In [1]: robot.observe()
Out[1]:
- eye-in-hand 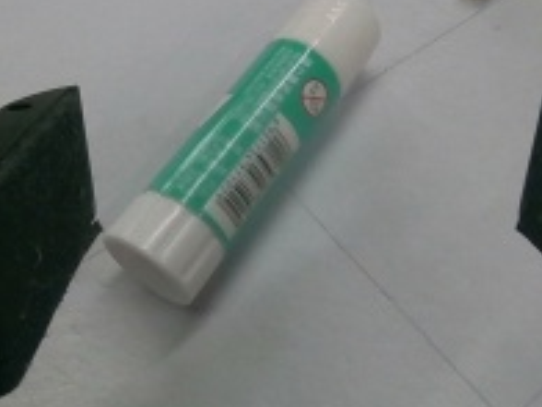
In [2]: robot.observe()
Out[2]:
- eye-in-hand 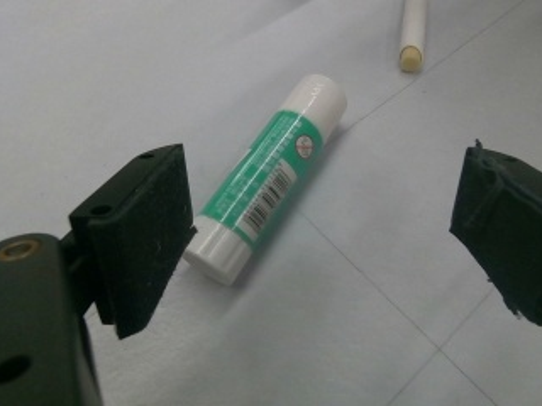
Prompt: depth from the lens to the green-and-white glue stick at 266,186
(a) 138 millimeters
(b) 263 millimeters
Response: a

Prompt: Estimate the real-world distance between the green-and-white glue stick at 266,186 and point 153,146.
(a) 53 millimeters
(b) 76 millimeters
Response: b

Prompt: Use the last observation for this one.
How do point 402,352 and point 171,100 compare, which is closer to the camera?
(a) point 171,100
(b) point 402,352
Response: b

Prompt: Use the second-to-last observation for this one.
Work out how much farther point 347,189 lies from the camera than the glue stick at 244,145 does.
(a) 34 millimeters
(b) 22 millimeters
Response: b

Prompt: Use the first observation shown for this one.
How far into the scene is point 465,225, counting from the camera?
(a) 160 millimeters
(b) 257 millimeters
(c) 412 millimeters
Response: a

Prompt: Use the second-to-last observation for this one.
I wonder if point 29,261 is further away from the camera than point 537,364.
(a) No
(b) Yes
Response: a

